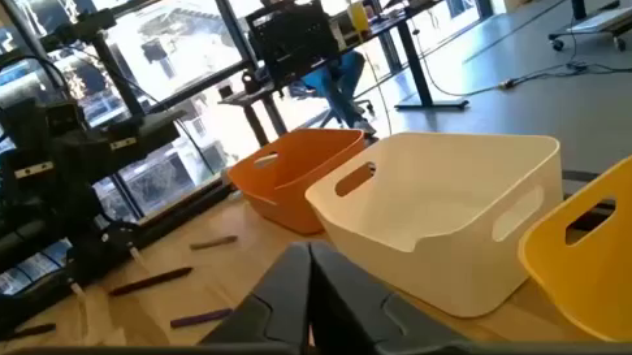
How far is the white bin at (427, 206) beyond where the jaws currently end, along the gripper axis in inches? 12.6
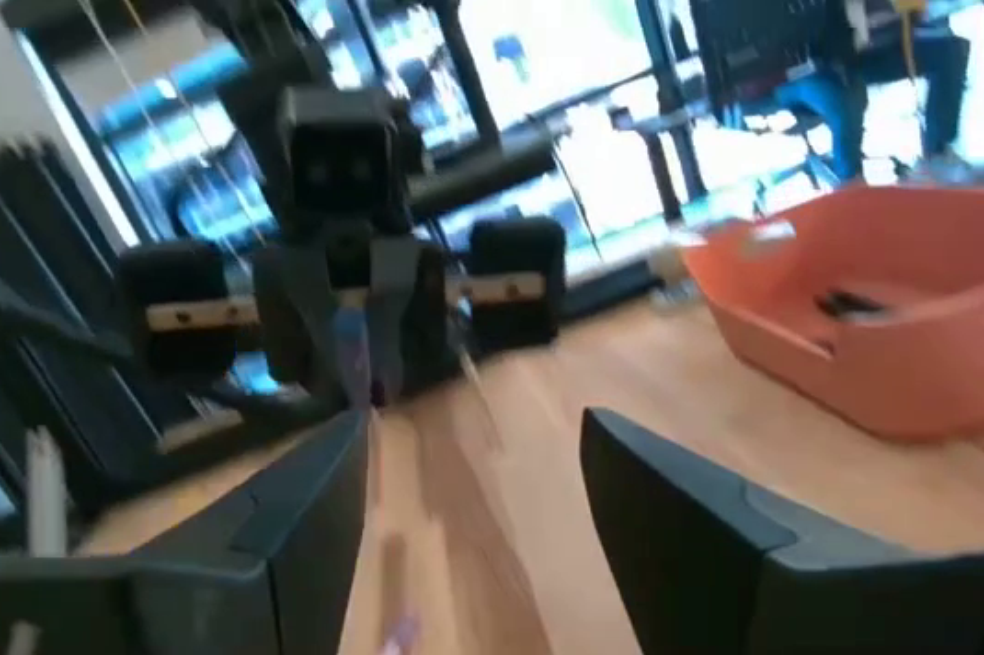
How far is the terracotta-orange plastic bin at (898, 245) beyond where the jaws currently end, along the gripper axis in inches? 12.0
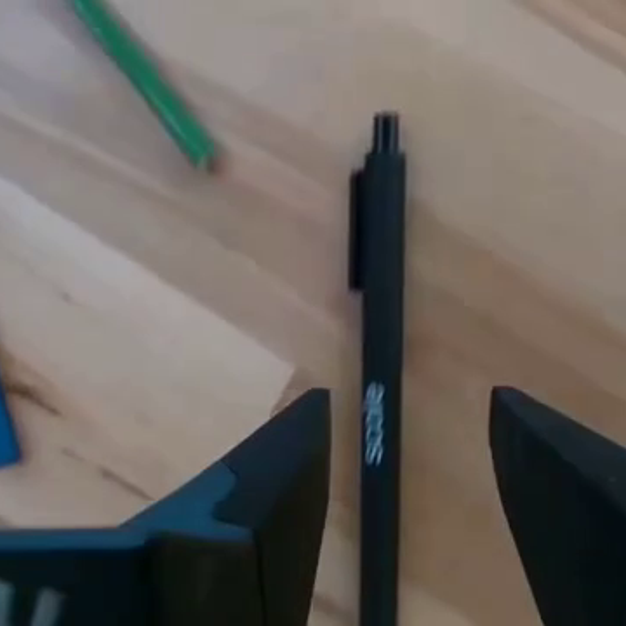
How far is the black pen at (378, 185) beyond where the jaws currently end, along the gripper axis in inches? 1.6
